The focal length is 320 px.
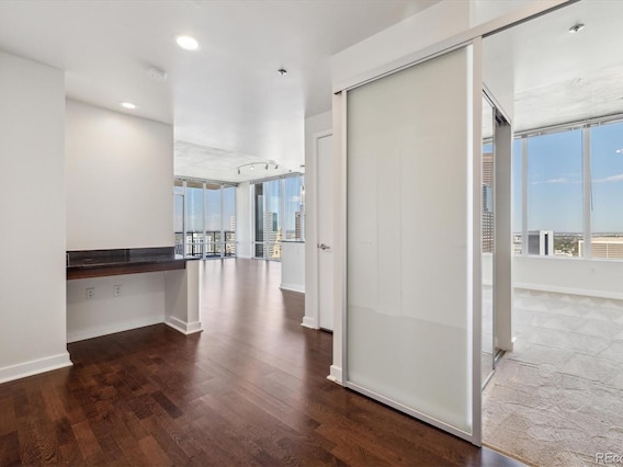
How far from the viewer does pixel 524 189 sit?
6.35 metres

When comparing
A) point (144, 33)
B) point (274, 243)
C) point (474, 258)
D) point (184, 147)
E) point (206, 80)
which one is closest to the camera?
point (474, 258)

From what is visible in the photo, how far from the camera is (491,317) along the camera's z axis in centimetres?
289

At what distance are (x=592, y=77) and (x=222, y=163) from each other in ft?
24.9

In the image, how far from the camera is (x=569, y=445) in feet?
5.86

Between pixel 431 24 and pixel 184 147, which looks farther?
pixel 184 147

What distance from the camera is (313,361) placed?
300cm

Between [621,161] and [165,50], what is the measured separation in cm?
708

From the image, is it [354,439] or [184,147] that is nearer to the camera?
[354,439]

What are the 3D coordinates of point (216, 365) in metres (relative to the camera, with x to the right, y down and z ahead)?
(-0.86, 1.20, 2.89)

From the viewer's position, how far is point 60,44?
99.4 inches

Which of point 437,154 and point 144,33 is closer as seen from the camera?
point 437,154

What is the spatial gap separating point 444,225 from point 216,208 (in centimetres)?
1106

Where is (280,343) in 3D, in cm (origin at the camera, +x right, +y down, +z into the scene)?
(-34, 120, 346)

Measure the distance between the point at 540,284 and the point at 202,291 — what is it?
670 centimetres

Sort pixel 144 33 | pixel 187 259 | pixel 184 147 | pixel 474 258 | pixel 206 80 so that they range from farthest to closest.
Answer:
pixel 184 147 → pixel 187 259 → pixel 206 80 → pixel 144 33 → pixel 474 258

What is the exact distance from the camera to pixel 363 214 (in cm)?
245

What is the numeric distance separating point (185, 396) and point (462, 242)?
2213 mm

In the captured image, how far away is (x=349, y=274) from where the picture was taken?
99.5 inches

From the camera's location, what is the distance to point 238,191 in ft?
41.2

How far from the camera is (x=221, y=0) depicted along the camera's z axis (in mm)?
2047

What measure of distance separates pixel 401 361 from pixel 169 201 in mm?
3631

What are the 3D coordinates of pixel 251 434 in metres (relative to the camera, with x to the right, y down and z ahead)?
(-0.36, 1.21, 1.91)
